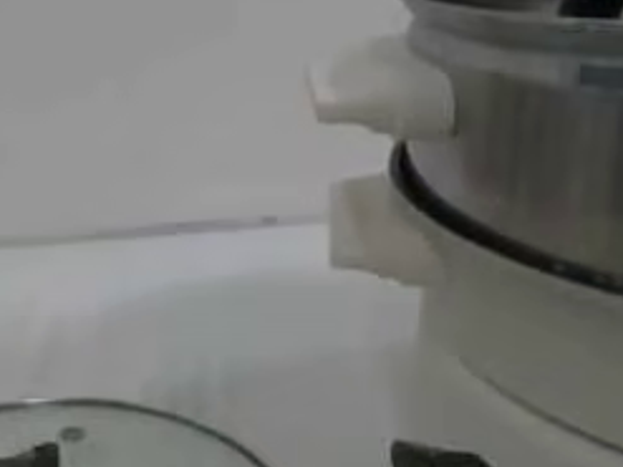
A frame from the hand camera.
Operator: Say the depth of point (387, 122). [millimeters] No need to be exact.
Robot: ~283 millimetres
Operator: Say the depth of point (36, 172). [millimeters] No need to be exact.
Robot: ~650 millimetres
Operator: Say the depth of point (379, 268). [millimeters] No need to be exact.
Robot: ~318 millimetres
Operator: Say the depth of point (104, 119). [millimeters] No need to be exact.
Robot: ~642 millimetres
